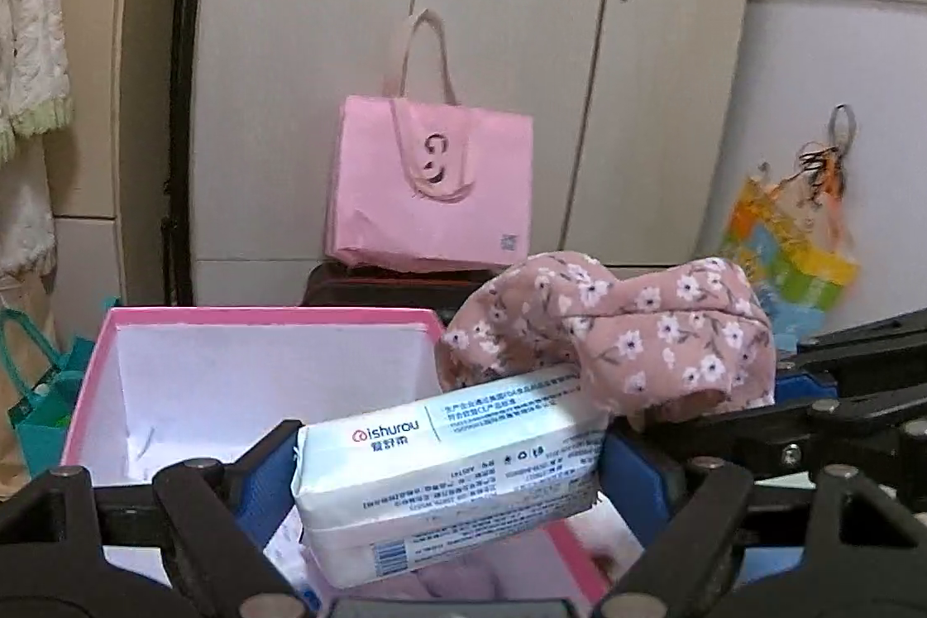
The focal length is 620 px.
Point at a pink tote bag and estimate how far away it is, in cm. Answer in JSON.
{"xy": [430, 185], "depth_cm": 96.8}
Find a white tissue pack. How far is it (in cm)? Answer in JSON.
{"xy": [407, 487], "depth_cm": 12.9}
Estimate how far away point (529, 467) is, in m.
0.136
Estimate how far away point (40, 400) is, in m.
0.836
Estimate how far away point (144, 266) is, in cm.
118.7
